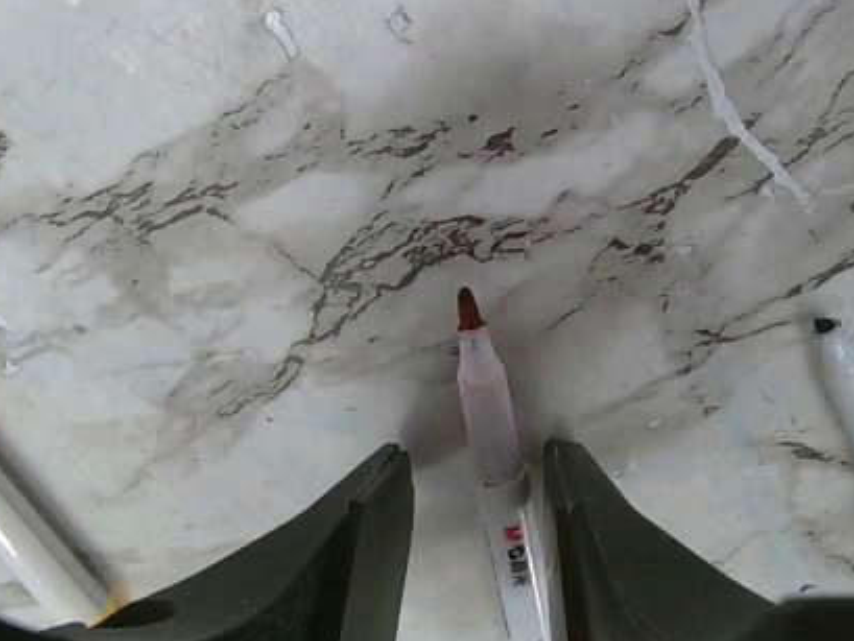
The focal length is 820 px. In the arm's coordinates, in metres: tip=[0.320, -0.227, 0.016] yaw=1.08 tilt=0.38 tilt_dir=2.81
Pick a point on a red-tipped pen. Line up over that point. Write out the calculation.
Red-tipped pen: at (468, 314)
Spot straight below the gripper: (475, 459)
Offset right in the picture: about -0.001 m
Offset up in the picture: about 0.029 m
Picture right, in the arm's axes = (cos(yaw), sin(yaw)) = (cos(1.08), sin(1.08)) = (0.471, 0.882)
Picture up, in the arm's axes = (-sin(yaw), cos(yaw)) = (-0.882, 0.471)
Move = offset right * picture right + offset up * picture up = -0.001 * (0.471, 0.882) + 0.029 * (-0.882, 0.471) = (-0.026, 0.013) m
Goal = tip + move = (0.320, -0.227) + (-0.026, 0.013) = (0.294, -0.214) m
Distance to move = sqrt((-0.026)^2 + 0.013^2) = 0.029 m
Already lined up (within 0.02 m)? 0.029 >= 0.02, so no
